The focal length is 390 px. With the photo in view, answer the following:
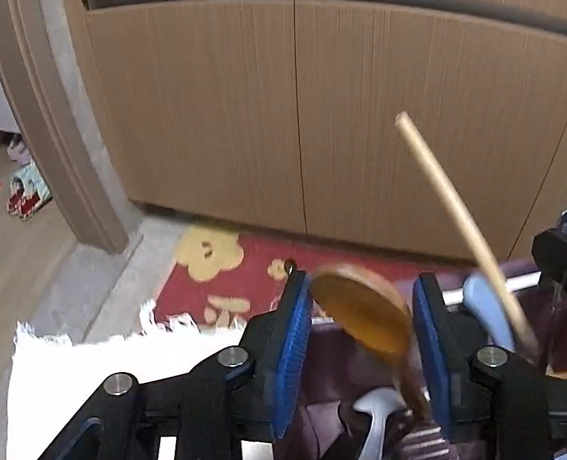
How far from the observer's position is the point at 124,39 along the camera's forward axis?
642 millimetres

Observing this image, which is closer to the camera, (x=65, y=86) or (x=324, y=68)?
(x=324, y=68)

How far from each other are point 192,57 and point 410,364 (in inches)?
25.60

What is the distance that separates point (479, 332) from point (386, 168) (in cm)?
62.3

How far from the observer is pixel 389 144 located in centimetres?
63.5

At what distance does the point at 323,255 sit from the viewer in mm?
963

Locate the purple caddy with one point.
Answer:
(329, 410)

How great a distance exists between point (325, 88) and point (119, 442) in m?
0.601

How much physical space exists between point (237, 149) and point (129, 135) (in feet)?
0.937

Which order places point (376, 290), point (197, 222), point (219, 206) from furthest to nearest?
point (197, 222), point (219, 206), point (376, 290)

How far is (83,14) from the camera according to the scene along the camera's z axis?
2.051 ft

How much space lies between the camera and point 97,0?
0.596m

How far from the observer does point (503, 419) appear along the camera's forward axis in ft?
0.184

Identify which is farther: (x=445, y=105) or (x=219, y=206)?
(x=219, y=206)

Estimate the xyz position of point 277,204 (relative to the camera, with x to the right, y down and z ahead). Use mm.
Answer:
(-14, -56, 846)

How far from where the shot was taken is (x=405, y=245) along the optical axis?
0.821m

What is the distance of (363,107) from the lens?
597mm

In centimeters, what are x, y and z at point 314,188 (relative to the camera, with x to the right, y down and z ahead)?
(6.1, -8.3, 77.2)
